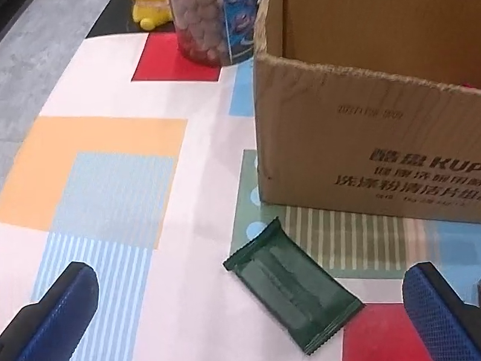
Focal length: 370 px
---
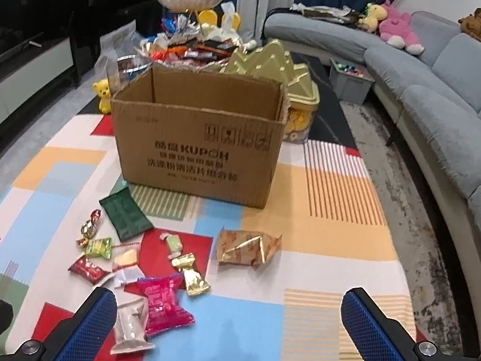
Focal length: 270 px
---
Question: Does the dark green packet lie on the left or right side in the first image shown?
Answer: right

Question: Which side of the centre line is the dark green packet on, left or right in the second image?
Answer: left

